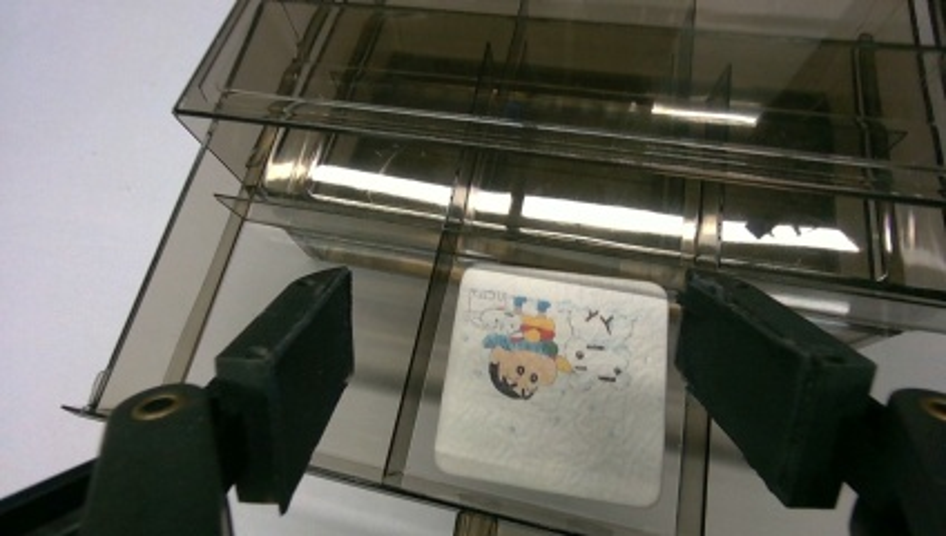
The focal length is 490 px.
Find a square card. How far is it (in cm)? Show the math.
Pixel: (549, 425)
Opposite edges: (447, 369), (663, 397)
Size in pixels = sqrt((663 - 447)**2 + (397 - 369)**2) = 218 px
Real size ~ 5.6 cm
Distance = focal length * real size / size in pixels = 490 * 5.6 / 218 = 12.6 cm
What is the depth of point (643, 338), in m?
0.128
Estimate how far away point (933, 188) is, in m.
0.089
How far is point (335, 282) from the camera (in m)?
0.088
